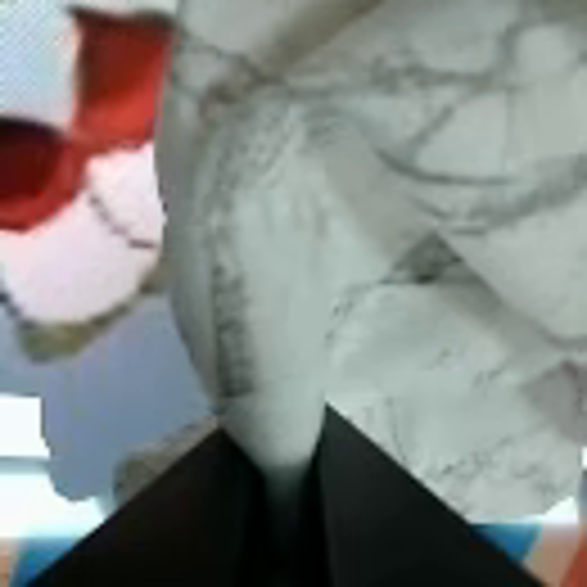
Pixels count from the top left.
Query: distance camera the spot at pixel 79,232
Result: 7.4 inches
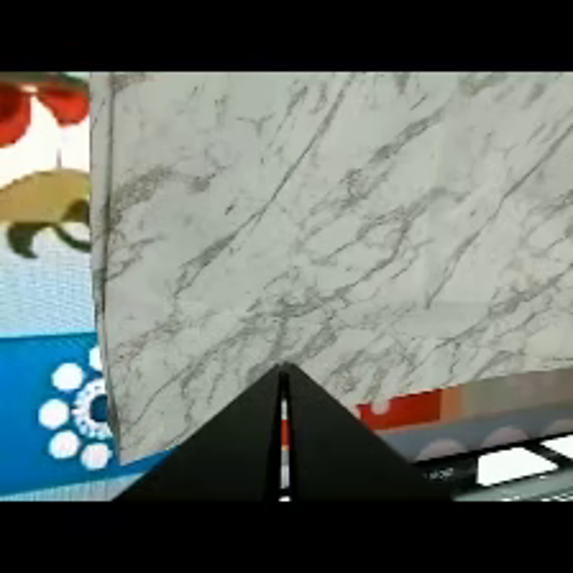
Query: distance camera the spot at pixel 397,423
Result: 15.5 inches
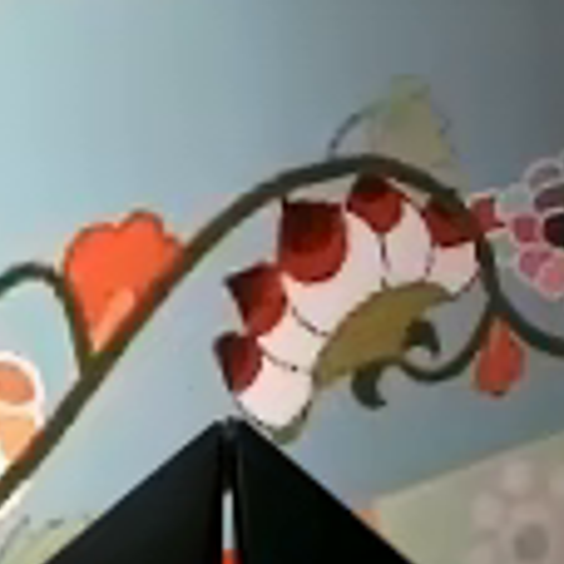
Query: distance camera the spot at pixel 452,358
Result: 17.4 inches
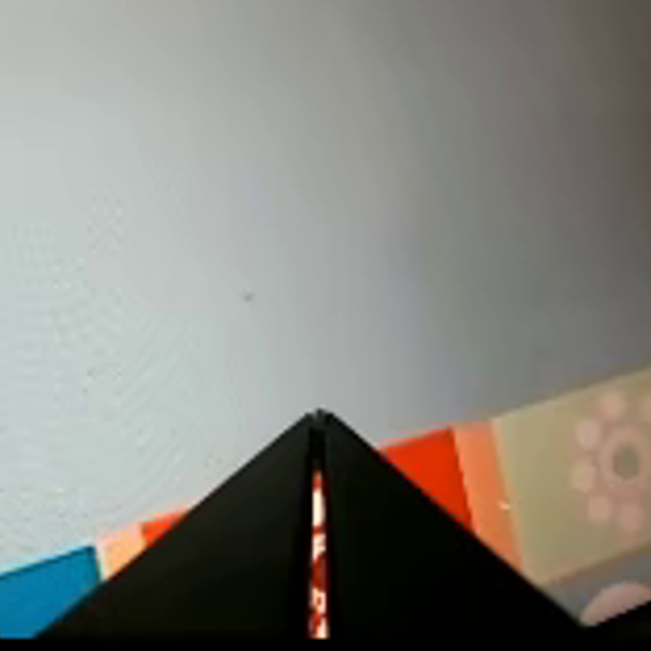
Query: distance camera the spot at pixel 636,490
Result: 18.1 inches
